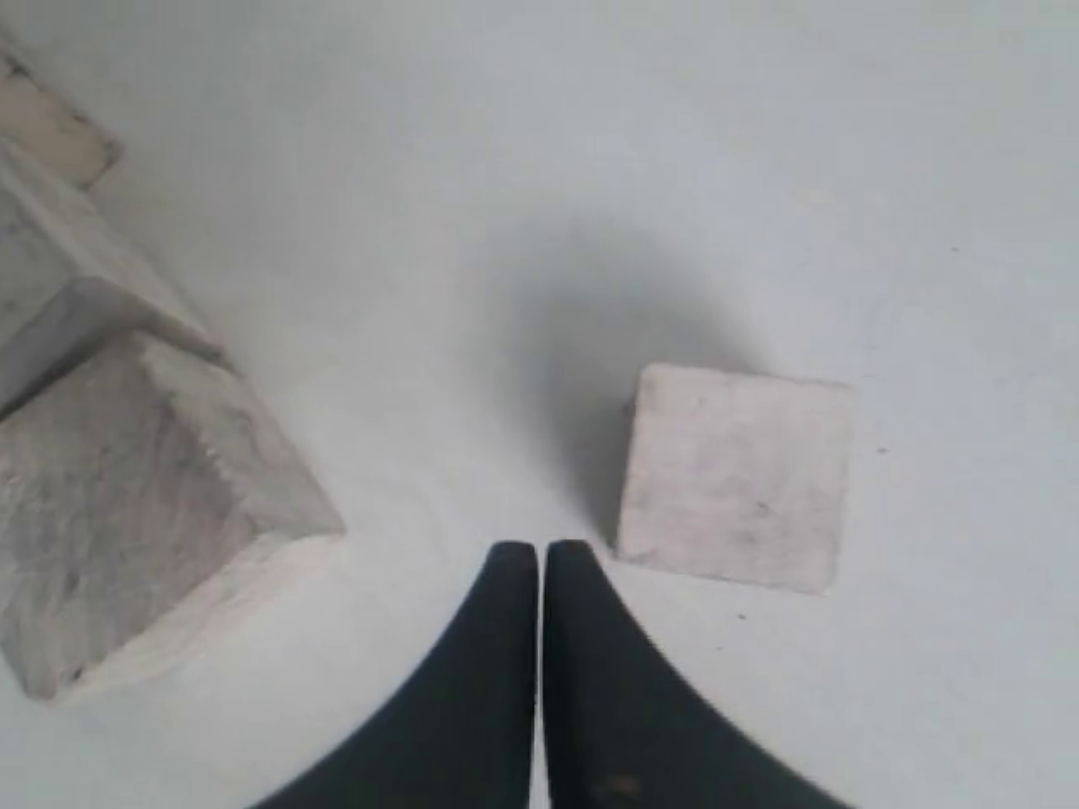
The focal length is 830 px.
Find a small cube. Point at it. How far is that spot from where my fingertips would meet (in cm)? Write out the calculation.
Where the fingertips would meet: pixel (533, 591), depth ≈ 12.0 cm
Small cube: pixel (735, 479), depth ≈ 15.0 cm
Forward = object depth - fingertip depth = 15.0 - 12.0 = 3.0 cm
Right of the fingertips ≈ 3.6 cm
Down from the fingertips ≈ -1.2 cm
Straight-line distance = sqrt(forward^2 + right^2 + down^2) = sqrt(3.0^2 + 3.6^2 + (-1.2)^2) = 4.8 cm
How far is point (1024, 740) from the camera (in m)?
0.177
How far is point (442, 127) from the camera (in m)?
0.211
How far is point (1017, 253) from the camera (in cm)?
19.6
